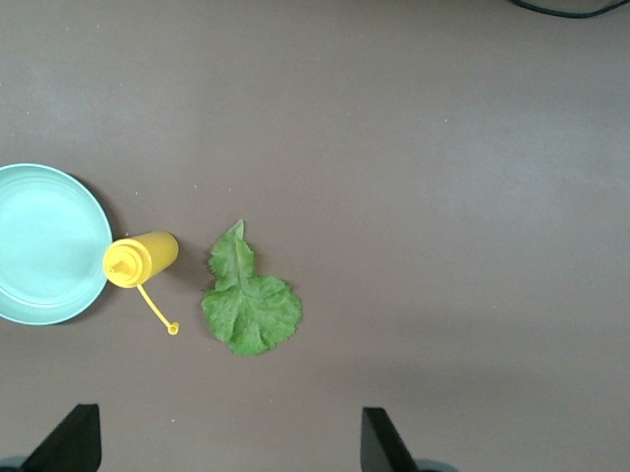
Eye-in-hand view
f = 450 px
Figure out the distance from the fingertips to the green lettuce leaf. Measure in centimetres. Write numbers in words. forty centimetres
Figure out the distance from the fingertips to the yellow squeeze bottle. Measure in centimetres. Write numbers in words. twenty-eight centimetres
